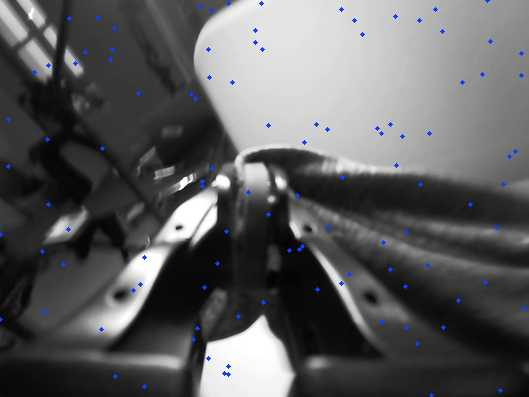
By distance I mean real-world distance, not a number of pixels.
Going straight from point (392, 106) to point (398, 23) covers 11.9 cm.
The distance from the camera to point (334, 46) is 43.5 cm.
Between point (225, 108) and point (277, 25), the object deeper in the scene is point (225, 108).
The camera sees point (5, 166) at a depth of 342.1 cm.
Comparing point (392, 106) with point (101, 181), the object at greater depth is point (101, 181).
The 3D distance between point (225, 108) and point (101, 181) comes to 95.5 cm.
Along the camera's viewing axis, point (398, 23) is 41.3 cm out.
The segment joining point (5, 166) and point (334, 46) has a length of 442.5 cm.
